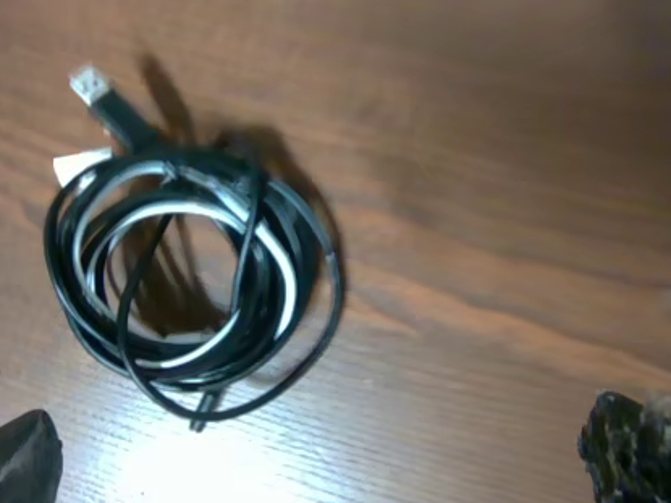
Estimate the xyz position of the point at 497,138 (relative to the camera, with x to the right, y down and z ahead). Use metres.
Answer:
(0.074, -0.052, 0.248)

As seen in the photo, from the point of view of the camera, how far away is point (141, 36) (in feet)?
0.862

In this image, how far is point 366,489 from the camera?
0.802ft

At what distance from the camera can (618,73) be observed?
0.246 metres

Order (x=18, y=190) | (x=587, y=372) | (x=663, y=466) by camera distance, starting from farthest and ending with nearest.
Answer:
(x=18, y=190) → (x=587, y=372) → (x=663, y=466)

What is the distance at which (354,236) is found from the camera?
0.822 ft

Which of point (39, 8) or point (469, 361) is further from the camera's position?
point (39, 8)

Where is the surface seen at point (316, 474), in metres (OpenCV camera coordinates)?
(-0.009, 0.106, 0.246)

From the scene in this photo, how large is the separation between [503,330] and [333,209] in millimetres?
96

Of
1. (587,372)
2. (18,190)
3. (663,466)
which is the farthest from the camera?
(18,190)

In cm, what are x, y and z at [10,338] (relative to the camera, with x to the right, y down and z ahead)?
(-16.8, 4.5, 26.0)

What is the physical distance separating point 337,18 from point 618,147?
0.144 meters

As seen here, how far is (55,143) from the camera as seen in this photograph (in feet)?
0.864

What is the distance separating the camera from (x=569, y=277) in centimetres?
24.3

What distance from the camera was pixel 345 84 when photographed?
0.834ft

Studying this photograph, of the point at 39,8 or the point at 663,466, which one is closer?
the point at 663,466

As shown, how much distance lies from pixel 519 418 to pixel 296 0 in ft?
0.736

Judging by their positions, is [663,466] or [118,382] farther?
[118,382]

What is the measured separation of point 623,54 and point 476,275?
0.121 metres

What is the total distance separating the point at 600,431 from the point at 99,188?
0.206m

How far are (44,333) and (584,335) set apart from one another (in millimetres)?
262

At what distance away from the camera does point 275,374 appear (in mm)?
250

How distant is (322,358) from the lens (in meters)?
0.249
